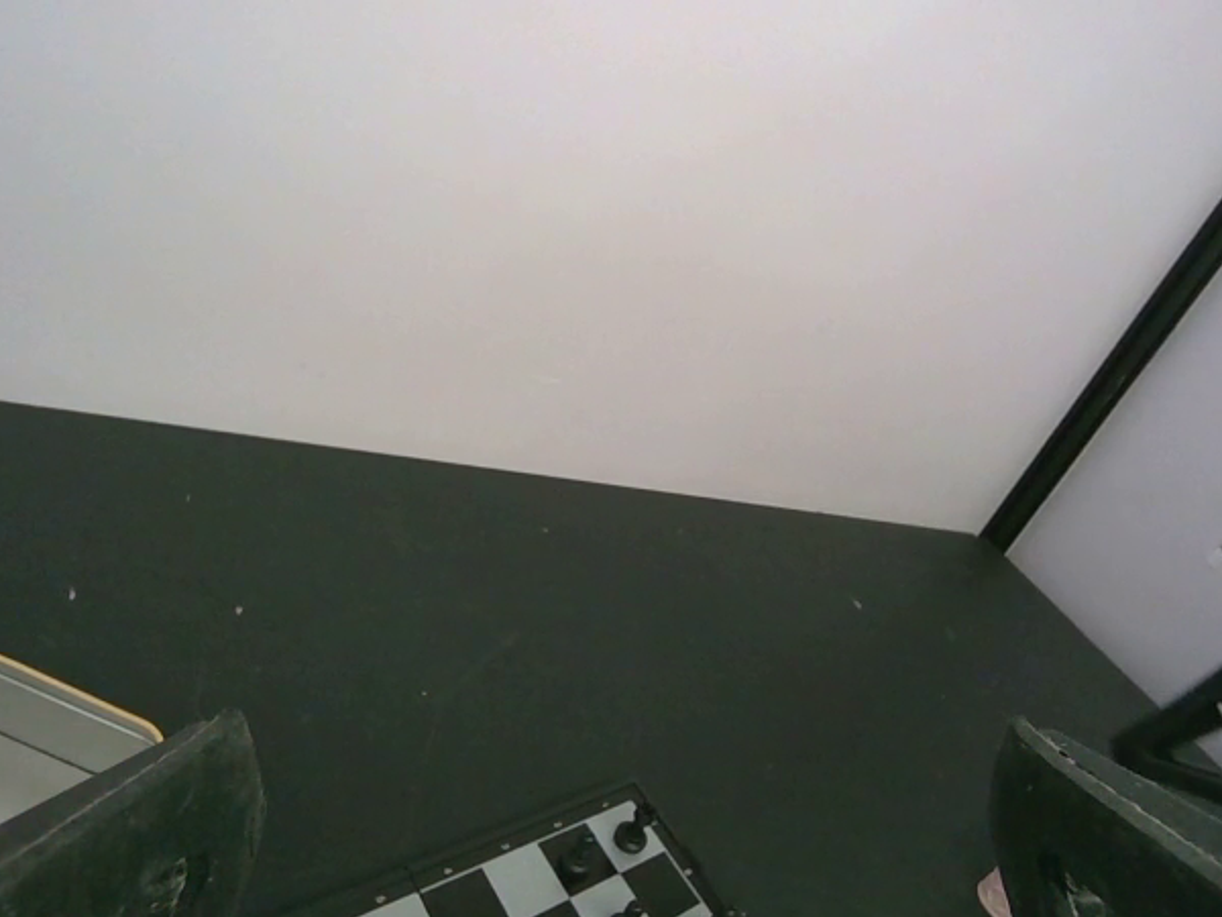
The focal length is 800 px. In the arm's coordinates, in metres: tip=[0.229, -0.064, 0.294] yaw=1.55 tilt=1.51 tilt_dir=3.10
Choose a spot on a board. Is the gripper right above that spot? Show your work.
Board: pixel (489, 907)
Spot straight below the gripper: below the image
Gap right in the image ≈ 0.031 m
Gap up in the image ≈ 0.155 m
Image right, in the arm's axes = (cos(yaw), sin(yaw)) = (cos(1.55), sin(1.55)) = (0.021, 1.000)
Image up, in the arm's axes = (-sin(yaw), cos(yaw)) = (-1.000, 0.021)
Move = gap right · image right + gap up · image up = 0.031 · (0.021, 1.000) + 0.155 · (-1.000, 0.021) = (-0.154, 0.034) m
Goal = tip + move = (0.229, -0.064) + (-0.154, 0.034) = (0.075, -0.030) m
Distance to move = √((-0.154)² + 0.034²) = 0.158 m
Lined up (within 0.02 m)? 0.158 ≥ 0.02, so no
